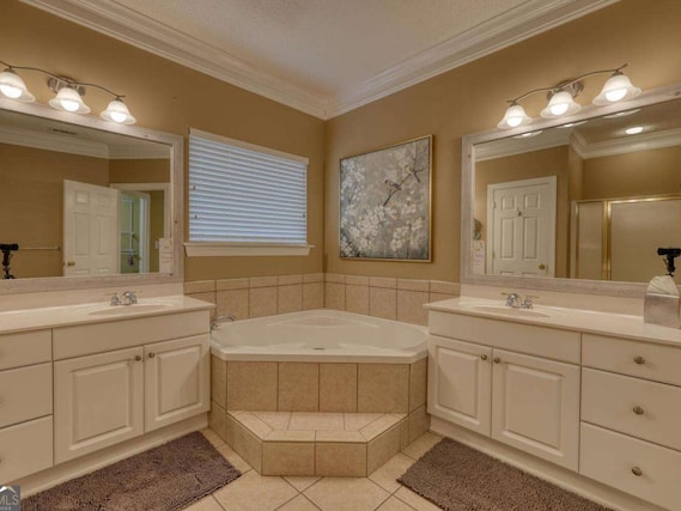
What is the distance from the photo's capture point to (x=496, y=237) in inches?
90.1

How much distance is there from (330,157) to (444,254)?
147 cm

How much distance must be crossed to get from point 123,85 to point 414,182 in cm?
212

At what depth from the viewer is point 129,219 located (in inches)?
84.6

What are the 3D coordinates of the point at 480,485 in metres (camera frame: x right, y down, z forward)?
(0.68, 1.12, 1.66)

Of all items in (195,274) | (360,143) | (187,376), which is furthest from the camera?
(360,143)

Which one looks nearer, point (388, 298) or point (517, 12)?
point (517, 12)

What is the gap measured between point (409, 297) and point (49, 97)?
2.68 metres

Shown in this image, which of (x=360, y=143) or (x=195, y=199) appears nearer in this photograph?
(x=195, y=199)

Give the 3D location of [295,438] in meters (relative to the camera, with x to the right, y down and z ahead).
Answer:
(-0.23, 0.93, 1.70)

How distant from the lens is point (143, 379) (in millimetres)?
1785

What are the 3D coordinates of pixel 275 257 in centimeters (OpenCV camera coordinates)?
(-57, 2, 293)

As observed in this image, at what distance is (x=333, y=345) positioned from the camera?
9.23 ft

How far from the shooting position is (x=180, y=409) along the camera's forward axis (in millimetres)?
1935

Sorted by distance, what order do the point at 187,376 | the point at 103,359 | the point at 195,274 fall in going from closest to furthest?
the point at 103,359, the point at 187,376, the point at 195,274

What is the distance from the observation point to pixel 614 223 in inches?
74.4

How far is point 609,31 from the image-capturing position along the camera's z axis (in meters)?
1.88

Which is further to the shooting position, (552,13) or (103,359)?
(552,13)

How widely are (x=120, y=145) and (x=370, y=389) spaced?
7.20 feet

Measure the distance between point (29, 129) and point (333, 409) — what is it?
2.34 m

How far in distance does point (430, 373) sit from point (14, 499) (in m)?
2.09

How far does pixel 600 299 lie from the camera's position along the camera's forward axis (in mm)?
1911

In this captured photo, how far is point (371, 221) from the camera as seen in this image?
2.94 metres
